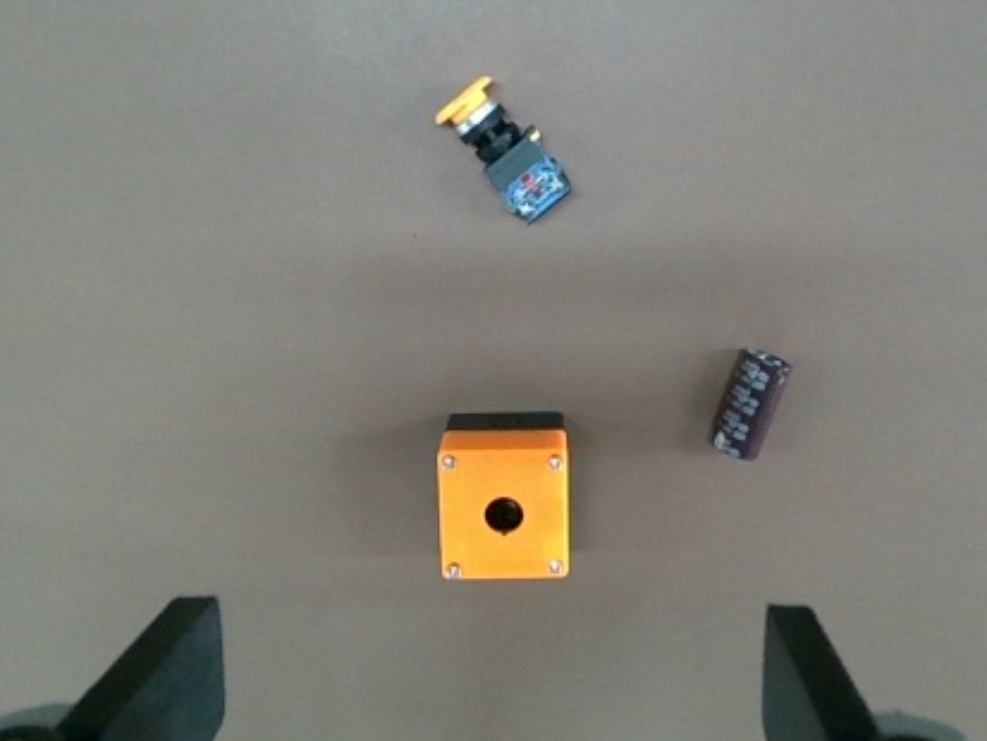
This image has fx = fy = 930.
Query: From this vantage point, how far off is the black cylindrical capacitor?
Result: roughly 54.6 centimeters
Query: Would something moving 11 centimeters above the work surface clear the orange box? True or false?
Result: true
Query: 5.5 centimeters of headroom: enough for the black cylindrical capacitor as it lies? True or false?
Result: true
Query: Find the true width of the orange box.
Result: roughly 7.2 centimeters
